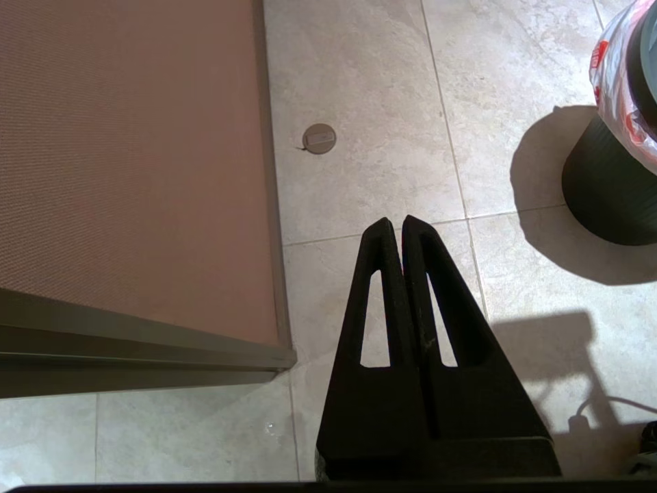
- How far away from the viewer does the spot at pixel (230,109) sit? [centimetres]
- I'd say 54.9 cm.
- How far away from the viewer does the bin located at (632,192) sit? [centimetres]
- I'd say 52.1 cm.
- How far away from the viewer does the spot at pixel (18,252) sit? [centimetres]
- I'd say 19.1 cm.
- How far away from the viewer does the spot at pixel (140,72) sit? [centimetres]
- I'd say 32.5 cm.
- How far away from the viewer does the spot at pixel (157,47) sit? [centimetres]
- I'd say 36.3 cm.
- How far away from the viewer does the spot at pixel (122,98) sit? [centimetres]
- I'd say 29.5 cm.
